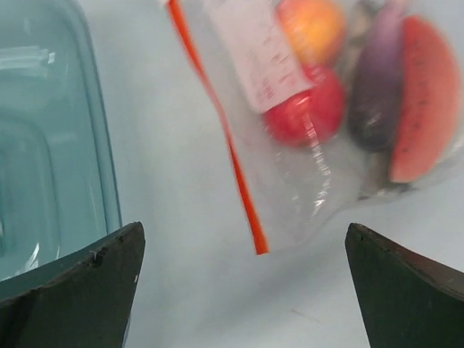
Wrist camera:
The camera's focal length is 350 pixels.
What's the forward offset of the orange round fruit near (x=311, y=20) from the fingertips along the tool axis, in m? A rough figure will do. 0.23 metres
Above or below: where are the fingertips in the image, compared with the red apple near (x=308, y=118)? Below
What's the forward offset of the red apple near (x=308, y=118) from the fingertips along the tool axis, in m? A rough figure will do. 0.16 metres
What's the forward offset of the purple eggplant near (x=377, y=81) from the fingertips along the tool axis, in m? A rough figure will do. 0.20 metres
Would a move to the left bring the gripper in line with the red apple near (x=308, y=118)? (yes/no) No
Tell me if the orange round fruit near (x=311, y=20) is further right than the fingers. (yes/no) Yes
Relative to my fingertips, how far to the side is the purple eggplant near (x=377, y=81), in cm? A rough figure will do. 12 centimetres to the right
